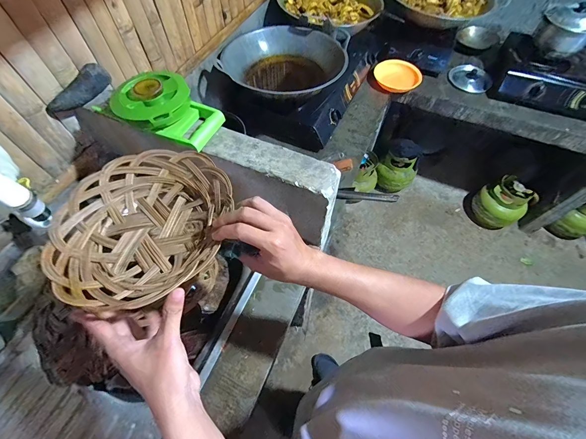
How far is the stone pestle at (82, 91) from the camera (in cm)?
58.0
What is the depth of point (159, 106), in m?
0.509
